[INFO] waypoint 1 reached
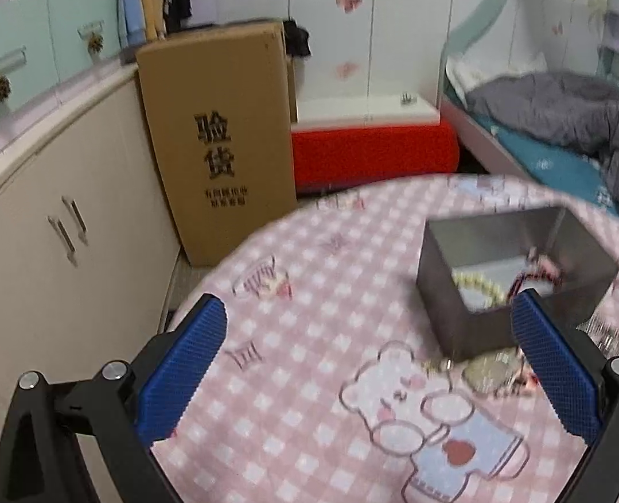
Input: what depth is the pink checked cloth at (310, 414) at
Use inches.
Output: About 8.8 inches.
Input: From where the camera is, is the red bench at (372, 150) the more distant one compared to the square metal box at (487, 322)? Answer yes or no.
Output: Yes.
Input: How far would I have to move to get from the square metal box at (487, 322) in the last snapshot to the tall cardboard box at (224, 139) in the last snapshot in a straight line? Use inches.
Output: About 38.4 inches.
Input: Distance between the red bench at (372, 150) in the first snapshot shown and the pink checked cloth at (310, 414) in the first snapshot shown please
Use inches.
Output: About 53.6 inches.
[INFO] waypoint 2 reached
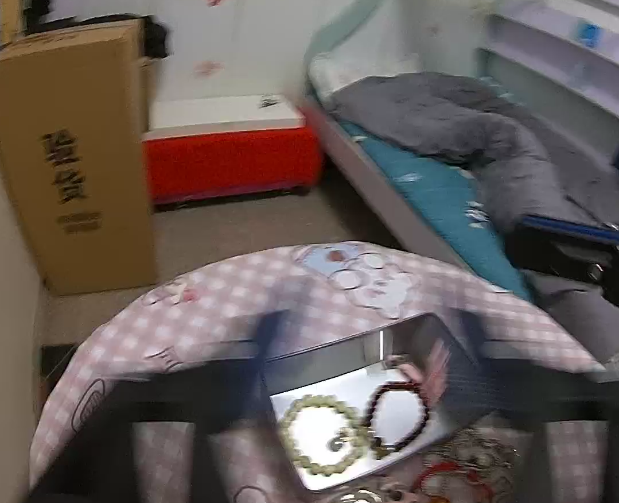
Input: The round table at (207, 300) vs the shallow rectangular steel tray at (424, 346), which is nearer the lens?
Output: The shallow rectangular steel tray.
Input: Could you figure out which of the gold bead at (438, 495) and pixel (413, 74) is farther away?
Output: Pixel (413, 74).
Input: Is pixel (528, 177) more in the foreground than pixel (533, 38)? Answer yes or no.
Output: Yes.
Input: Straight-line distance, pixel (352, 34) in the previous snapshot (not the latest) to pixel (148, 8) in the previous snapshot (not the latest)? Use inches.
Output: About 37.7 inches.
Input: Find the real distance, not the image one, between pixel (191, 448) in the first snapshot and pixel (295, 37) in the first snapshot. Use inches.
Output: About 55.1 inches.
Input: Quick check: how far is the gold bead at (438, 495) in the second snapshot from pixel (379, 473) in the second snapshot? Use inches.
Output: About 2.3 inches.
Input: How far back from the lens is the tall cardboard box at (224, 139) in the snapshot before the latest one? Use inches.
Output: About 40.2 inches.
